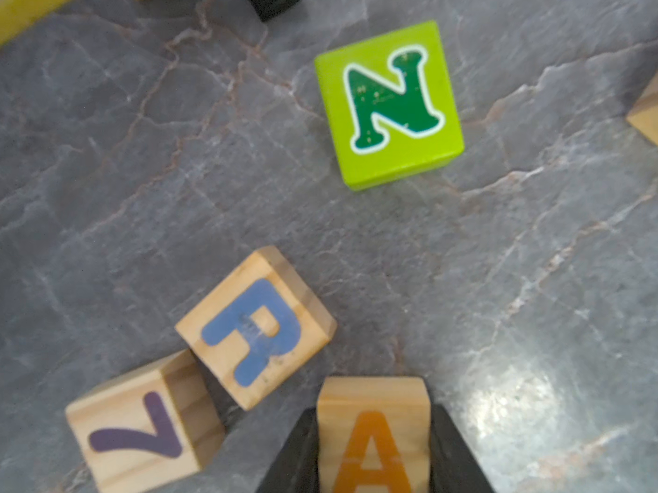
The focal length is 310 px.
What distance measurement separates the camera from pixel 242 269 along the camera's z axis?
0.083 meters

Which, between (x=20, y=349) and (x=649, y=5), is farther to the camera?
(x=20, y=349)

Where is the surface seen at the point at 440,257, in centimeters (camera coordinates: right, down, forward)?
(3.3, 0.3, 8.8)

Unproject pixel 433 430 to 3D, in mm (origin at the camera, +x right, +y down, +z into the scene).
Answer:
(28, 46, 80)

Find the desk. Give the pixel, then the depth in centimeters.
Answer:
(594, 287), 8.3 centimeters

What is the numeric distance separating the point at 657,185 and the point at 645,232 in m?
0.013

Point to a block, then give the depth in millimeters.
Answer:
(373,444), 82 millimeters

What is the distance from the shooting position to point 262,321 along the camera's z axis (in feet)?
0.274

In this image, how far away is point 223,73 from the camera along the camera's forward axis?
0.093 m

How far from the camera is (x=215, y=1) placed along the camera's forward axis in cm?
9.2

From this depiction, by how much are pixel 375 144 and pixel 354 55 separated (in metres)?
0.019

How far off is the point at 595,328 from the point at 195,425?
117 mm

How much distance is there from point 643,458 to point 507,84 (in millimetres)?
112

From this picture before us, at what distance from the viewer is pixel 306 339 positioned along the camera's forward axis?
8.2 centimetres

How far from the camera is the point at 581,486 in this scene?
0.087 m

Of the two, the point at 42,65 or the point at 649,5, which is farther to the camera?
the point at 42,65

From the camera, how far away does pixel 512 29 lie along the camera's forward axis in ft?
0.265

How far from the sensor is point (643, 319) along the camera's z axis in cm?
8.1
